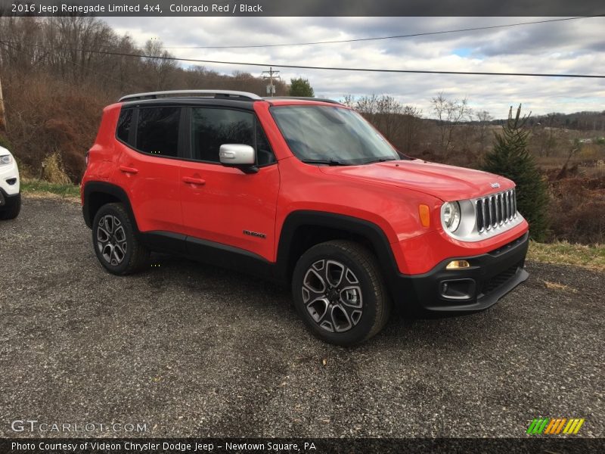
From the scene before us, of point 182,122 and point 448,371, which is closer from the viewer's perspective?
point 448,371

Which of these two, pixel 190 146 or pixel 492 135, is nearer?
pixel 190 146

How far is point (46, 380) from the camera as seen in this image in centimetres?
293

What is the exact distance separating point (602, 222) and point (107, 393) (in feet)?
70.6

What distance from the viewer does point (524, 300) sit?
4.35 metres

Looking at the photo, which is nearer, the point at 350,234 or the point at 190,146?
the point at 350,234

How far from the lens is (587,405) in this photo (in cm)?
271

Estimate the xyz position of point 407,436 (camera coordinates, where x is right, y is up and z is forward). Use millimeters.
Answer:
(575, -1147, 2445)

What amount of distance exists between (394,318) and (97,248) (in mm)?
3393

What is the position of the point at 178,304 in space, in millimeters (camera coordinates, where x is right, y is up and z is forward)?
(-1161, -728, 4188)

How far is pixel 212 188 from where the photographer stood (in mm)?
3871

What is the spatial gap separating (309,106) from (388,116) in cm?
3302

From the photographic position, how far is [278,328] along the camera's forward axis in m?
3.71

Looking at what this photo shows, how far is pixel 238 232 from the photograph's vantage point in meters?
3.79

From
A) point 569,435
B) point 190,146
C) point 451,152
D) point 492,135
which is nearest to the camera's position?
point 569,435

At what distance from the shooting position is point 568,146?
38.2 metres

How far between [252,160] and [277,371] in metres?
1.58

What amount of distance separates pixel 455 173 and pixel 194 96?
2501mm

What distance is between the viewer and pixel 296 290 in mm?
3488

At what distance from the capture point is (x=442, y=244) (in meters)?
2.91

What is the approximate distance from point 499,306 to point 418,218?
1892mm

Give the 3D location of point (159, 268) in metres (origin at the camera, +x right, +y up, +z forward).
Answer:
(-1.68, -0.48, 5.21)

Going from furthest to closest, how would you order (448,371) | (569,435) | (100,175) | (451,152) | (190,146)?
(451,152) > (100,175) > (190,146) > (448,371) > (569,435)
